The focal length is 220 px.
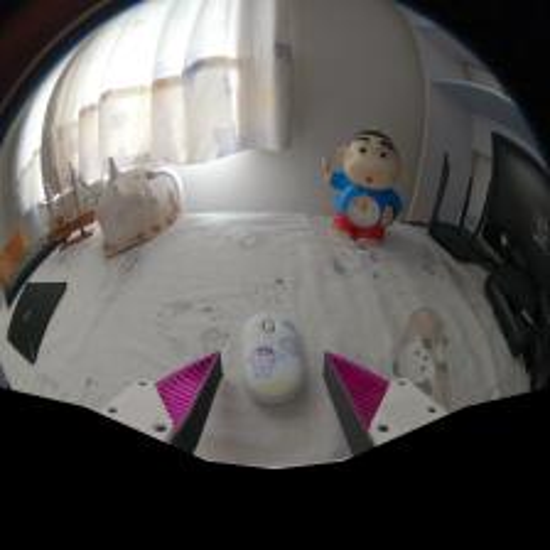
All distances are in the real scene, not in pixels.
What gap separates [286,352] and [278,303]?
9.0 centimetres

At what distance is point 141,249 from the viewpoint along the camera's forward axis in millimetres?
362

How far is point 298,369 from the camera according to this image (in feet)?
0.590

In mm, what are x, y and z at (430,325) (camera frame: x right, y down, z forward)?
(223, 73, 241)

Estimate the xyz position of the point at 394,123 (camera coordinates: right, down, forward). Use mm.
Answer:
(385, -488, 480)

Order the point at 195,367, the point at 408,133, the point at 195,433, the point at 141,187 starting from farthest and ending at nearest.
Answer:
the point at 408,133 > the point at 141,187 > the point at 195,367 > the point at 195,433

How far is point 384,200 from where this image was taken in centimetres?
34.6

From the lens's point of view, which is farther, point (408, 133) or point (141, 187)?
point (408, 133)

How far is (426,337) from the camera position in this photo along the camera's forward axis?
22.5 centimetres

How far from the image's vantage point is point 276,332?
210 mm

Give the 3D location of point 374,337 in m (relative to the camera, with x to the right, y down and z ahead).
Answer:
(0.119, 0.076, 0.231)

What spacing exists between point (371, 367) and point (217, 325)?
0.182m

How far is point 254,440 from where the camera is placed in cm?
14.2

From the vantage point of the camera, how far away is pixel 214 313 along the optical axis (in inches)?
10.06

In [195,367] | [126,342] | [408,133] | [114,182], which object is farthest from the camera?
[408,133]

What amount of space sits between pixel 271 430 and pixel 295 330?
110 millimetres

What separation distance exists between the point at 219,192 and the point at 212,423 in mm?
690

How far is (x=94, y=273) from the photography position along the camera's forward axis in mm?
295

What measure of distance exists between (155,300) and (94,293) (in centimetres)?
13.7

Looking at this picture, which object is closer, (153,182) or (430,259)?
(430,259)

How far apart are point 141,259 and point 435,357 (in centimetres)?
48.9

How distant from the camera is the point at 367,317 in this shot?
0.839ft

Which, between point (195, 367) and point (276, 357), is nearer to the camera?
point (195, 367)
